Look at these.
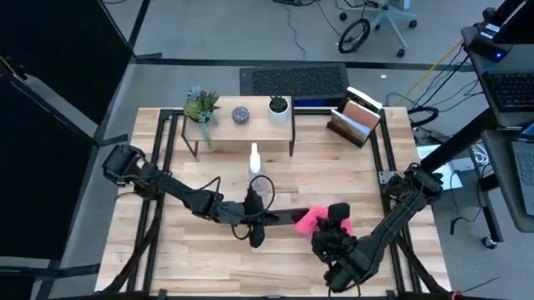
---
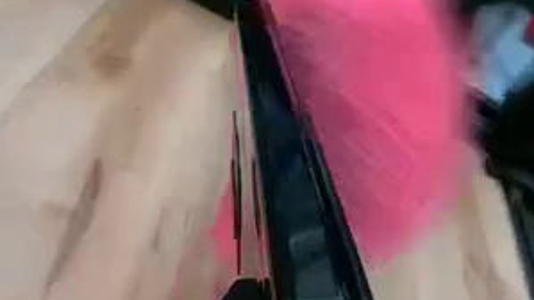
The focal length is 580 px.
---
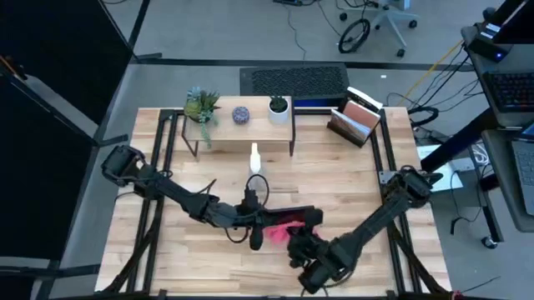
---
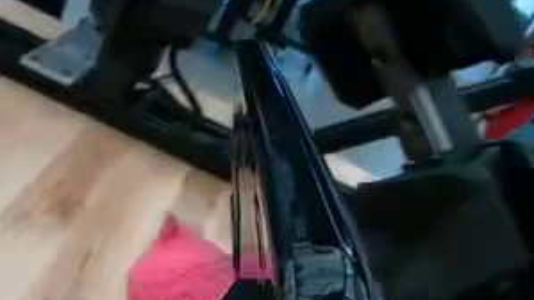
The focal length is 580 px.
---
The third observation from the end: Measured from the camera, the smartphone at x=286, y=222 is 8.3cm away.
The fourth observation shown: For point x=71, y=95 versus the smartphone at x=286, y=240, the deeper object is point x=71, y=95.
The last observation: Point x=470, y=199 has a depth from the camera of 15.1cm.
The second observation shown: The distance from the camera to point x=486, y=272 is 41.9cm.
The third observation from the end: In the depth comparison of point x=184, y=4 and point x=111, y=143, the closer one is point x=111, y=143.
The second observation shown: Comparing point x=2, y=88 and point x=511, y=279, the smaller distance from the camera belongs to point x=2, y=88.
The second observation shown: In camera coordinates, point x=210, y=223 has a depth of 32.9cm.
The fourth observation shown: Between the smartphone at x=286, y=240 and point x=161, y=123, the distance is 49.5cm.
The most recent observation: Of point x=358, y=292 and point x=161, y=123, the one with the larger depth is point x=161, y=123.
